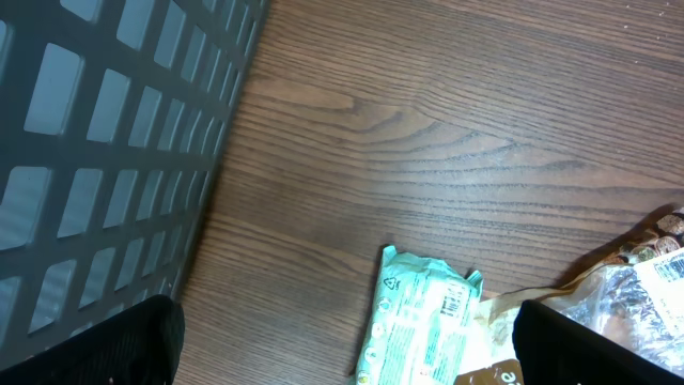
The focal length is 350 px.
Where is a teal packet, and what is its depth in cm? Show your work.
Pixel: (425, 299)
Edges: (372, 315), (465, 338)
Size in pixels = sqrt((465 - 372)^2 + (338 - 315)^2) = 96 px
Real size: about 7.0 cm
Distance from the camera = focal length * real size / size in pixels = 350 * 7.0 / 96 = 25.5 cm
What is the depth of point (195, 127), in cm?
22.4
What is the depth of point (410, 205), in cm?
28.0
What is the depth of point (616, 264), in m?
0.243
